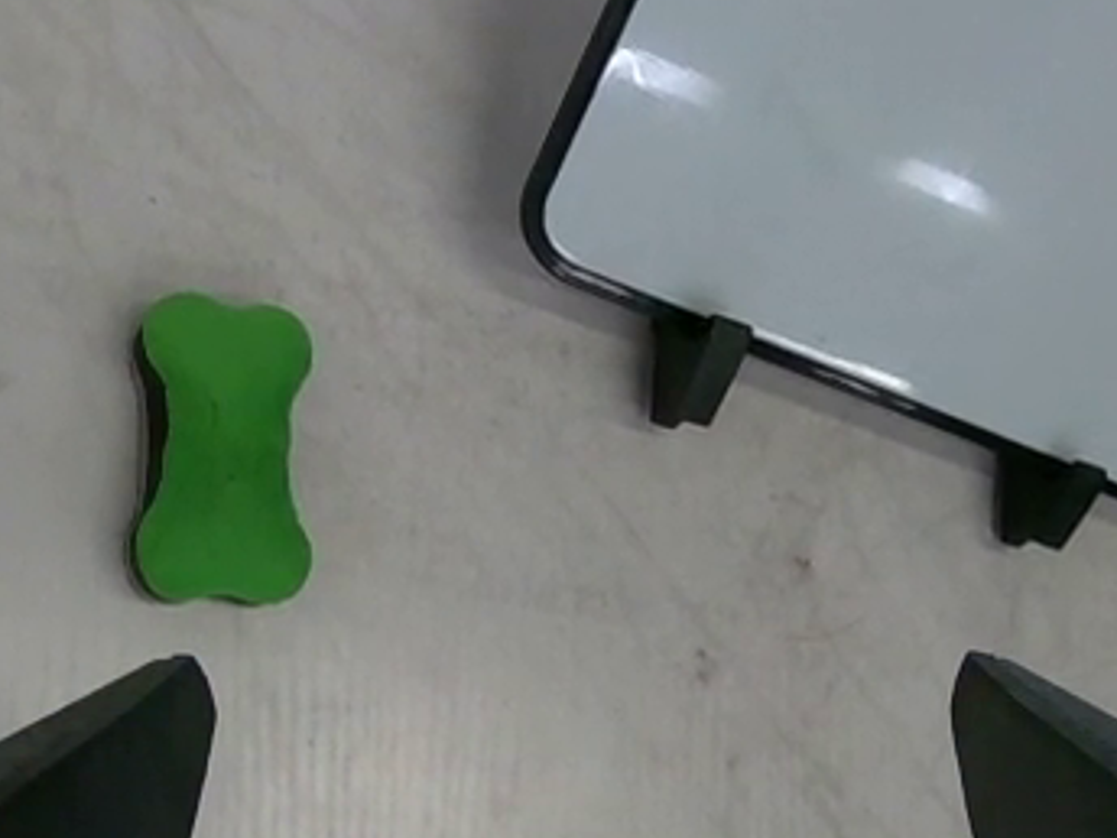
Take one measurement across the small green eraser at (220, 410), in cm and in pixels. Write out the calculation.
Actual span ~ 6.9 cm
Edge pixels: (220, 303), (220, 599)
Span in pixels = 599 - 303 = 296 px
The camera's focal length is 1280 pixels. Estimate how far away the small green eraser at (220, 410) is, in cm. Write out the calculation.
Depth = focal length * actual span / span in pixels = 1280 * 6.9 / 296 = 29.8 cm
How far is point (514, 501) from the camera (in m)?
0.348
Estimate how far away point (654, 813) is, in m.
0.356
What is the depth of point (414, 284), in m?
0.343
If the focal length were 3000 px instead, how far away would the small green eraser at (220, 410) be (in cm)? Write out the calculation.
Depth = focal length * actual span / span in pixels = 3000 * 6.9 / 296 = 69.9 cm
